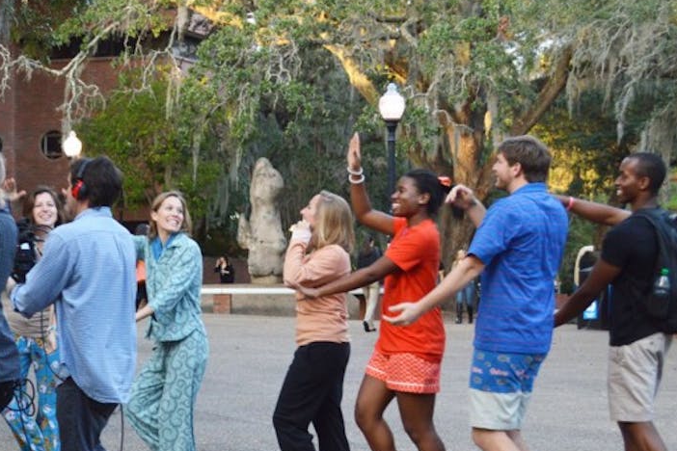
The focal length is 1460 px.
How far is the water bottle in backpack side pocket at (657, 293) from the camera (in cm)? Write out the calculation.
Edge pixels: (662, 268), (656, 318)
True size ≈ 24.1 cm
Size in pixels = √((662 − 656)² + (318 − 268)²) = 50 px
Depth = focal length × true size / size in pixels = 1460 × 24.1 / 50 = 703.7 cm
